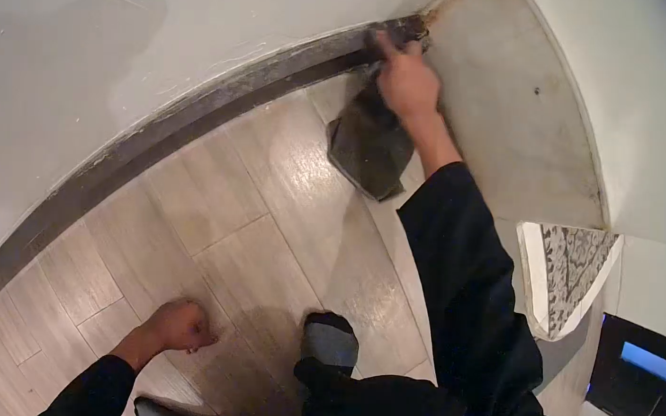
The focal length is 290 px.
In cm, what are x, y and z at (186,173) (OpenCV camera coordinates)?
(-22.9, -5.8, 41.8)

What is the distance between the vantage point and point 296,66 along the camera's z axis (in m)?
0.388

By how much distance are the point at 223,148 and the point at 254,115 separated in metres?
0.073

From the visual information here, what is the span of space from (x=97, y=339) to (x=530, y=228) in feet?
2.900

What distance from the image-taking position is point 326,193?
19.19 inches

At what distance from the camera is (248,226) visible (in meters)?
0.452

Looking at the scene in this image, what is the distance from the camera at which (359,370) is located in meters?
0.511

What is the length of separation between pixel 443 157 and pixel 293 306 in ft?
1.102

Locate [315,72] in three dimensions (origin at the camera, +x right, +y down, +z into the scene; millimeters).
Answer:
(-24, -237, 472)

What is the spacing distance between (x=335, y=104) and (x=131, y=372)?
1.683ft

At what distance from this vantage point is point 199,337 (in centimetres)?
41.9

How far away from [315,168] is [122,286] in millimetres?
393

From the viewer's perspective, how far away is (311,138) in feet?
1.566

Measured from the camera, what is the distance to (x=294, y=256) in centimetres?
47.6

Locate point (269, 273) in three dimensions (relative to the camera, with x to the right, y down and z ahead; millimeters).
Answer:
(-104, 107, 465)

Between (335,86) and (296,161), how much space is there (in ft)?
0.497

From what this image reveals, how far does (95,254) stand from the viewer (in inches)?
14.59

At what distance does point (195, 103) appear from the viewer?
35.1cm
